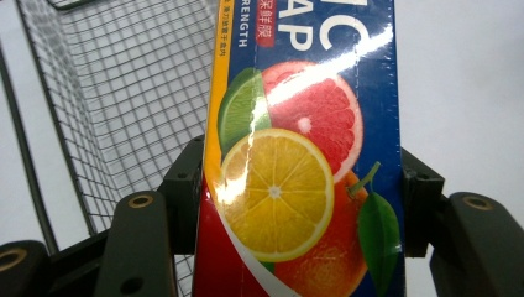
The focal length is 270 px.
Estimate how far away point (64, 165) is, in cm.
24.6
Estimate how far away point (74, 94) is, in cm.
25.8
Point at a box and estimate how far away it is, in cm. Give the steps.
Pixel: (300, 232)
Edge pixels: (205, 148), (399, 148)
Span in the image = 399 − 205 = 194 px
True span ≈ 5.4 cm
Depth = focal length × true span ÷ span in the image = 270 × 5.4 ÷ 194 = 7.5 cm
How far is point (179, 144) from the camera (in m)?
0.257
